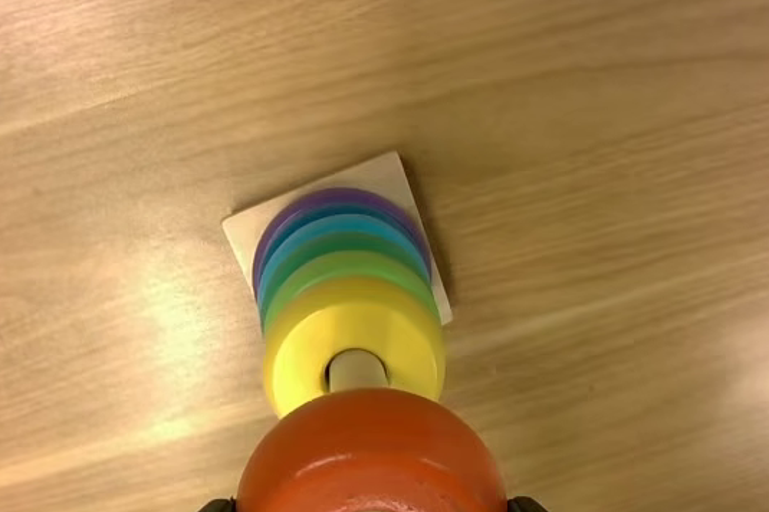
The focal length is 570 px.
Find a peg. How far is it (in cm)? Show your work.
Position in the image: (355, 370)
Edges: (326, 372), (383, 366)
Apparent size = sqrt((383 - 326)**2 + (372 - 366)**2) = 57 px
Physical size ~ 1.5 cm
Depth = focal length * physical size / apparent size = 570 * 1.5 / 57 = 15.0 cm
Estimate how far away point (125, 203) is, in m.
0.262
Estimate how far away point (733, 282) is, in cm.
29.3
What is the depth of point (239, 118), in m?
0.253
